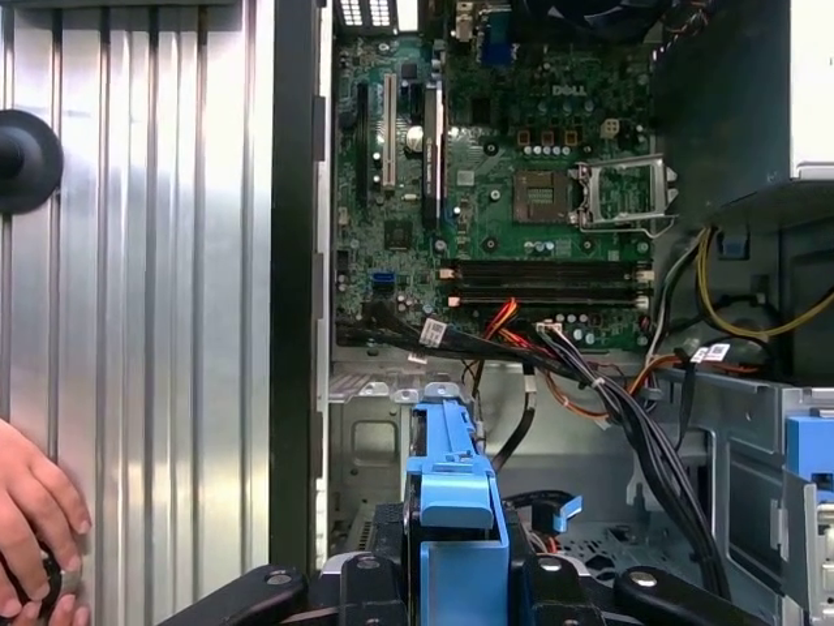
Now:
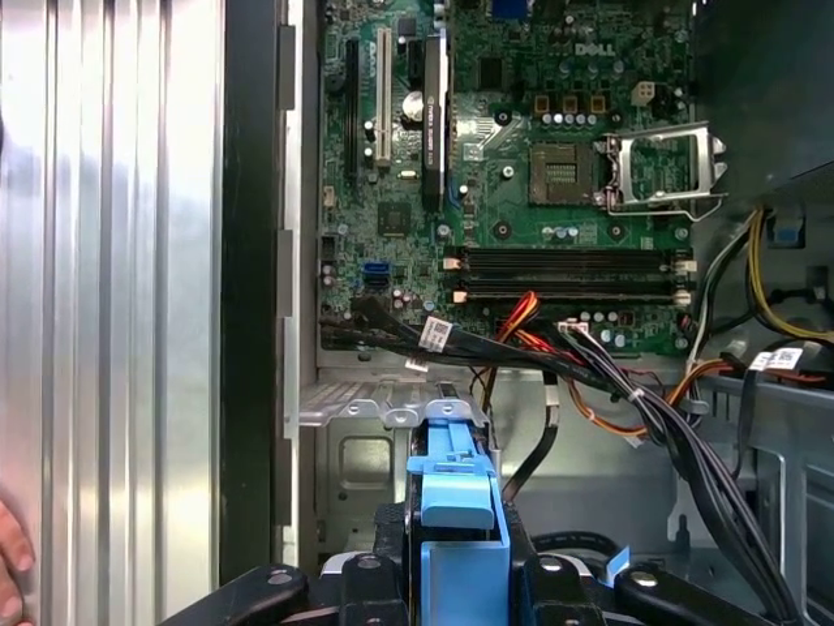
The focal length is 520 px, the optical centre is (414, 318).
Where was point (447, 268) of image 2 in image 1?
[443, 277]
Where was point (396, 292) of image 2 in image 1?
[400, 297]
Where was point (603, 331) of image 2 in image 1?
[576, 331]
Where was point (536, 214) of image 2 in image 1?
[519, 231]
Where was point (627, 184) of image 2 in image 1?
[596, 206]
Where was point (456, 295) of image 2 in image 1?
[451, 300]
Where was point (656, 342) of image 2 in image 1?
[621, 339]
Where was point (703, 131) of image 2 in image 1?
[658, 161]
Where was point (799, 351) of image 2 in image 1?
[727, 346]
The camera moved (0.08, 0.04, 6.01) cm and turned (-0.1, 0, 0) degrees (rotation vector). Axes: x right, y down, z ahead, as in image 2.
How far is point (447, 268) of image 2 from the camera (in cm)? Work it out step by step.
Same point in image 1: (443, 277)
Lens distortion: small
With the camera's turn undone = (443, 277) rotated by (0.1, 0, 0) degrees = (443, 276)
Shift in y = 276 - 268 = 8 px, too small to triangulate
Depth ~ 33.0 cm
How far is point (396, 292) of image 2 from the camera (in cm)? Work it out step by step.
Same point in image 1: (400, 297)
Lens distortion: small
With the camera's turn undone = (400, 297) rotated by (0.1, 0, 0) degrees = (400, 296)
Shift in x = 400 - 396 = 4 px, too small to triangulate
Depth ~ 33.8 cm
